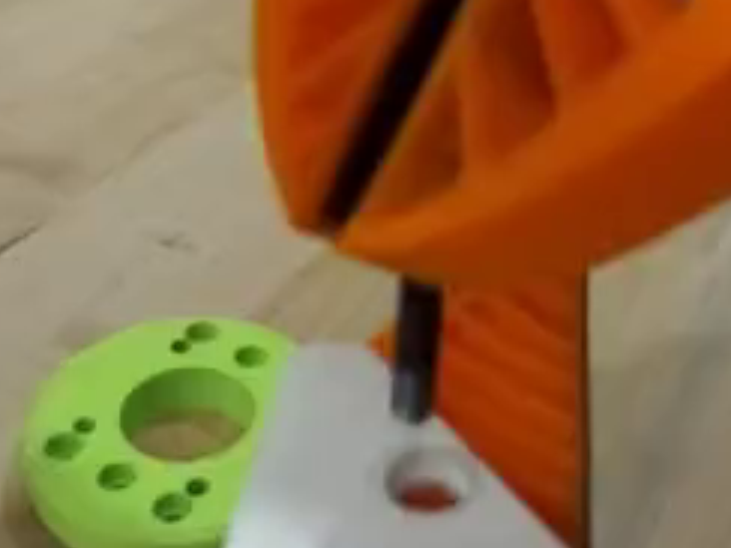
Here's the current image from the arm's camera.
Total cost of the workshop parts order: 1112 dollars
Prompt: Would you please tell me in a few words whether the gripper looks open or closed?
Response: It looks closed.

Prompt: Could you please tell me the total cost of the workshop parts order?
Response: 1112 dollars

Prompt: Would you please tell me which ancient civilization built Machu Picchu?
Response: Machu Picchu was built by the Inca civilization.

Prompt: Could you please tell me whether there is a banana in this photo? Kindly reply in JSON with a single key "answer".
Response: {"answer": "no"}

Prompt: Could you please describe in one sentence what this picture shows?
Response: Orange ribbed gripper fingers are near a thin dark rod above a hole in a white piece, with a bright green ring full of holes beside it on a wooden surface.

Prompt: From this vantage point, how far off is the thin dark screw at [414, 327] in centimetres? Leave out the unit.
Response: 11

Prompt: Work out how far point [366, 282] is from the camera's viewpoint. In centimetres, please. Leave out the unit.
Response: 42

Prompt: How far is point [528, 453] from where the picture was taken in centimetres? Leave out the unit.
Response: 10

